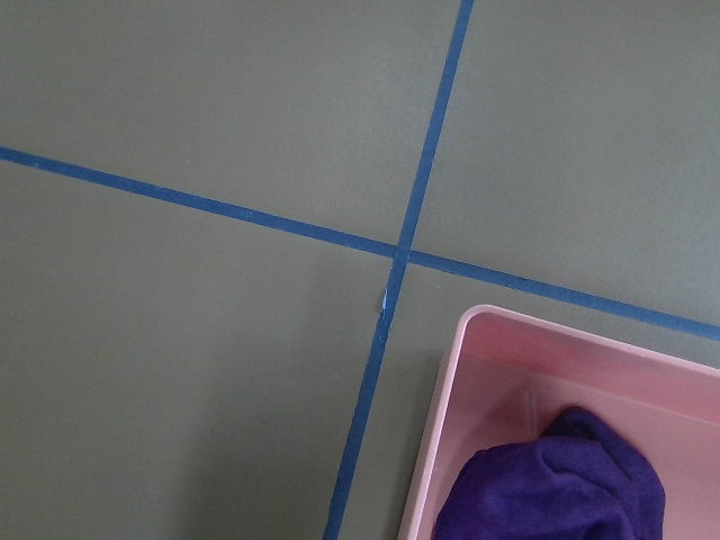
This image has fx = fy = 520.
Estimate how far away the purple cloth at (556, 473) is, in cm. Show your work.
True span ≈ 12.4 cm
Opposite edges: (460, 473), (655, 473)
Span in the image = 655 - 460 = 195 px
Distance = focal length · true span / span in the image = 520 · 12.4 / 195 = 33.1 cm
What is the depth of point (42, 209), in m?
0.39
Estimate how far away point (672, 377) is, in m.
0.29
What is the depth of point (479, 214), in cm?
39.3
